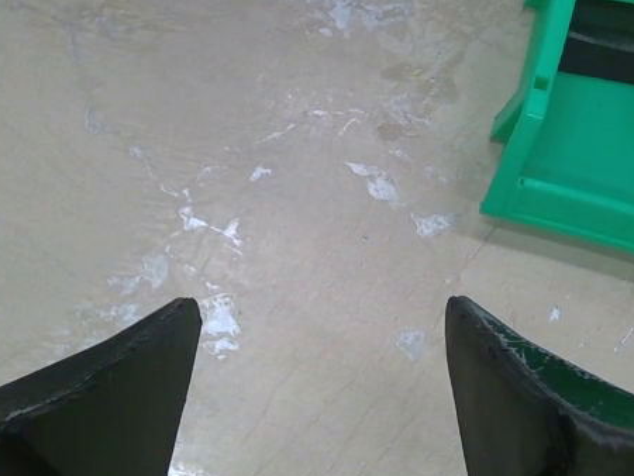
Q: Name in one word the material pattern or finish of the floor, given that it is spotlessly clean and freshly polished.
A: Scuffed
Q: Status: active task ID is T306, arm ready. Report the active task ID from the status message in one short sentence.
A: The active task ID is T306.
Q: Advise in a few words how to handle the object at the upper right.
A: Grip it by a side wall.
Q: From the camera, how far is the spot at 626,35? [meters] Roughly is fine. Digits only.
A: 0.32
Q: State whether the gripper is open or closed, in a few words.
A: It is open.
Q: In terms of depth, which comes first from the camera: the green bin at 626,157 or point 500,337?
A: point 500,337
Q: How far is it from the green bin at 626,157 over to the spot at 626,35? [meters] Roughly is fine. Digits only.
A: 0.08
